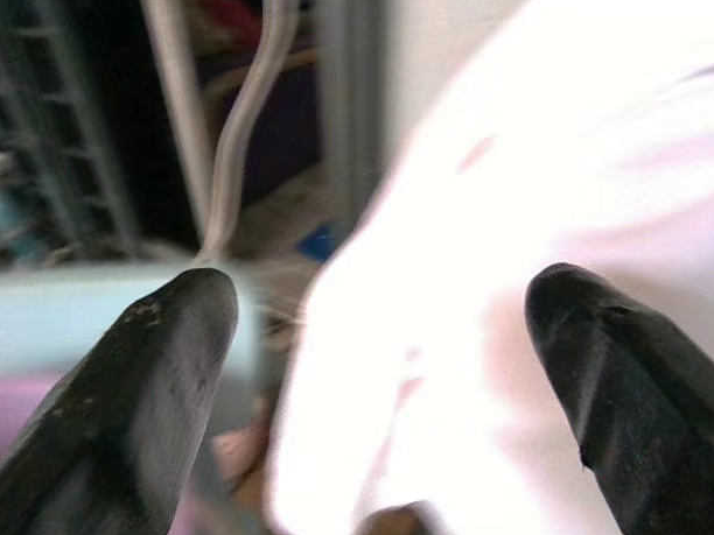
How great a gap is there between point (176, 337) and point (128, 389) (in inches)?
0.50

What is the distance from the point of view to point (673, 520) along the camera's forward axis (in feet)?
0.210

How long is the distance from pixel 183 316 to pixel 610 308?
6.9 cm

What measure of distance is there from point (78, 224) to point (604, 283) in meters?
1.081

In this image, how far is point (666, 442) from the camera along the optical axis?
63 millimetres

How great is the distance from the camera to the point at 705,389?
60mm

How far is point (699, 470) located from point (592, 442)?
0.068 ft

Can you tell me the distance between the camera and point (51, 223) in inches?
38.08

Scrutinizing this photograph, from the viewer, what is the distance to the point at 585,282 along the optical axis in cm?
8.8

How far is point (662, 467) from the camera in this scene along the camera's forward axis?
0.064m

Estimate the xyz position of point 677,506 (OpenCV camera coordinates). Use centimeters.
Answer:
(4.3, 3.2, 6.3)

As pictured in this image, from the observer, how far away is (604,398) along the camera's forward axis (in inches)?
2.97

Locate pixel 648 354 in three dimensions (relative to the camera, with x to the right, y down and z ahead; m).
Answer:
(0.041, 0.012, 0.067)

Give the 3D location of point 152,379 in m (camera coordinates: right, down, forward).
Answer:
(-0.028, 0.015, 0.064)

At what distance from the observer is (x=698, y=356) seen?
6.6 centimetres

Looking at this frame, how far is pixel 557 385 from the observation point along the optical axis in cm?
9.1

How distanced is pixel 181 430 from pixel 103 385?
17 millimetres
